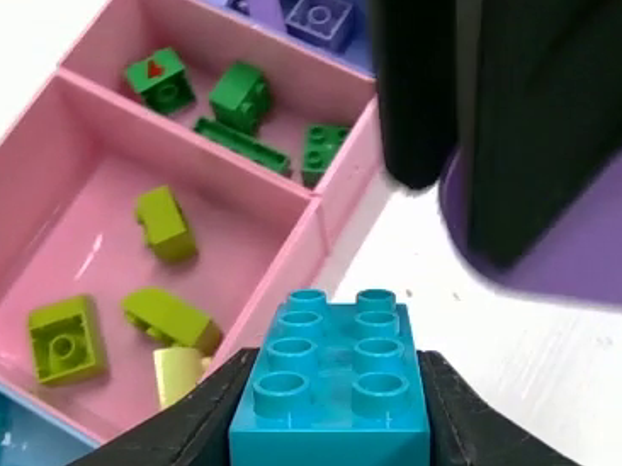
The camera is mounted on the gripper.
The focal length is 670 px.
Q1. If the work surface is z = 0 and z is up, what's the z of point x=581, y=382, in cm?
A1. Its height is 0.0 centimetres.

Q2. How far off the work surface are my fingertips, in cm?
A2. I'd estimate 22.0 centimetres.

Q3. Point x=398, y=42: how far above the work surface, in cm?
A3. It's 24.9 centimetres up.

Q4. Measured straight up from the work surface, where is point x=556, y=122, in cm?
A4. Its height is 26.5 centimetres.

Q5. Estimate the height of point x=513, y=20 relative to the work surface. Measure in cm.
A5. It's 28.2 centimetres up.

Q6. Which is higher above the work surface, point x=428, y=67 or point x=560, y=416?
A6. Point x=428, y=67 is higher.

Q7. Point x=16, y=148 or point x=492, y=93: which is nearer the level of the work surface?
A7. It's point x=16, y=148.

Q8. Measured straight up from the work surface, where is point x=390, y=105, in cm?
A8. It's 24.0 centimetres up.

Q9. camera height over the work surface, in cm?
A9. The camera is at 36.7 centimetres.

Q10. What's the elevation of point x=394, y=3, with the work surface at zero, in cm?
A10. Its height is 25.5 centimetres.

